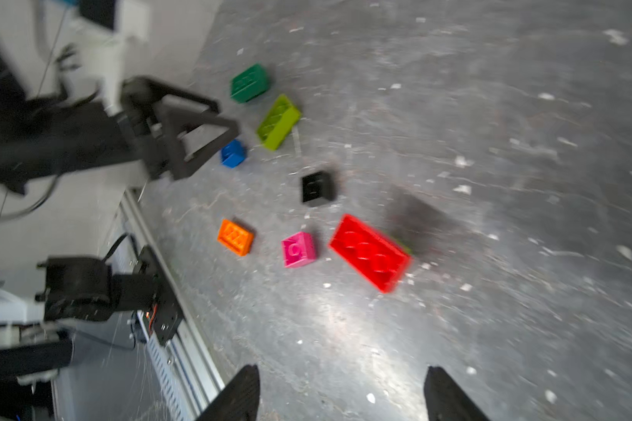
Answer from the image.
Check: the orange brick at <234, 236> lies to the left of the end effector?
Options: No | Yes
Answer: Yes
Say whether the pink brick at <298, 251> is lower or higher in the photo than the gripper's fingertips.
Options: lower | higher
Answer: higher
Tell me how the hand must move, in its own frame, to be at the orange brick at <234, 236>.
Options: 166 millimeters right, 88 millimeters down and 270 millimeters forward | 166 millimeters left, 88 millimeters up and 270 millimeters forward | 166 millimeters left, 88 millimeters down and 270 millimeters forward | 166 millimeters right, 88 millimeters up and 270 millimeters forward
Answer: 166 millimeters left, 88 millimeters down and 270 millimeters forward
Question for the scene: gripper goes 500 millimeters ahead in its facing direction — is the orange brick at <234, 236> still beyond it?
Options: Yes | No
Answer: No
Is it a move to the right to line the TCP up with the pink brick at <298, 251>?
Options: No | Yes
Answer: No
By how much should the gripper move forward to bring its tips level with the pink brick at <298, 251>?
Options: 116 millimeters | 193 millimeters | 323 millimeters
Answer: 193 millimeters
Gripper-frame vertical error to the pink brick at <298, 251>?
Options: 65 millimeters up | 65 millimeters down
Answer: 65 millimeters down
